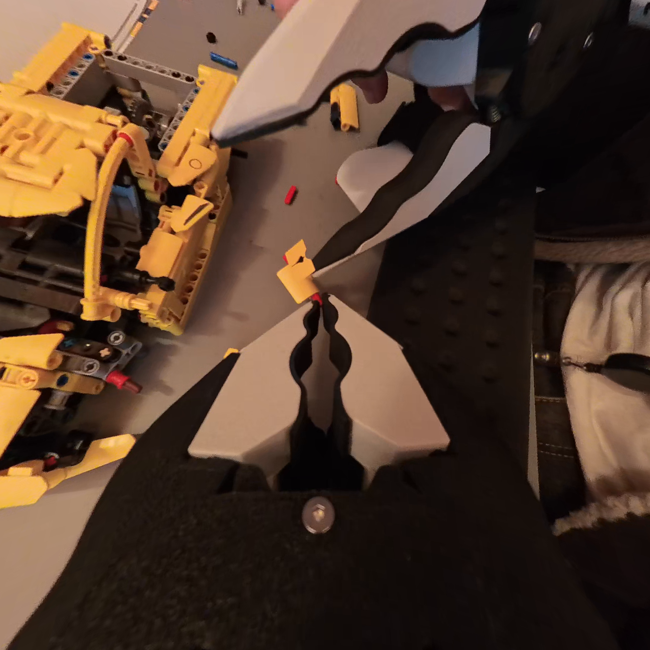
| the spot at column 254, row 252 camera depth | 0.185m |
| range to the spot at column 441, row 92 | 0.133m |
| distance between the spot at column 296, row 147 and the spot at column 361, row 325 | 0.186m |
